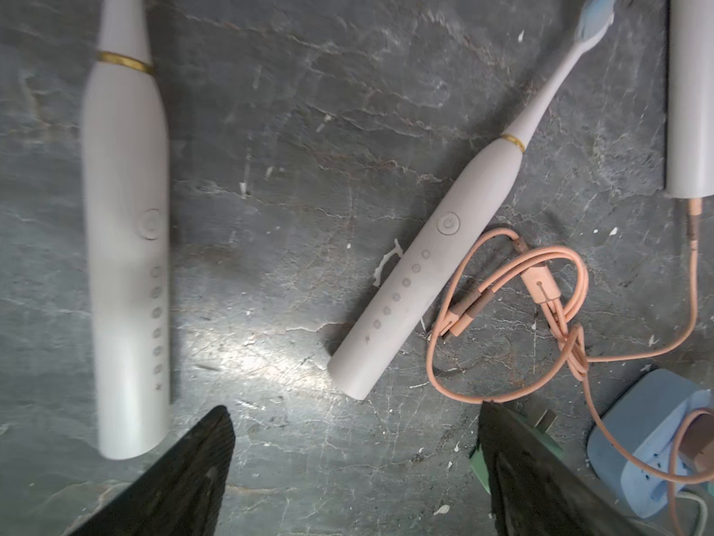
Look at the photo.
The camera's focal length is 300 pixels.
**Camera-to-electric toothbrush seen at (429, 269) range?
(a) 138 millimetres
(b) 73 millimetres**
a

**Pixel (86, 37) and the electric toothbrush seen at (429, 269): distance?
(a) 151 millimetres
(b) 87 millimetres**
a

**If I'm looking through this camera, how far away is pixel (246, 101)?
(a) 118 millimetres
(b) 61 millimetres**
a

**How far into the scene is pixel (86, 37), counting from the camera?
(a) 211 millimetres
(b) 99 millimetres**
b

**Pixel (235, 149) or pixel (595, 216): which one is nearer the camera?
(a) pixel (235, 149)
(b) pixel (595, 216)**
a

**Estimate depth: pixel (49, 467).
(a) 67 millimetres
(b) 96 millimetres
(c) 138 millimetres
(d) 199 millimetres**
c

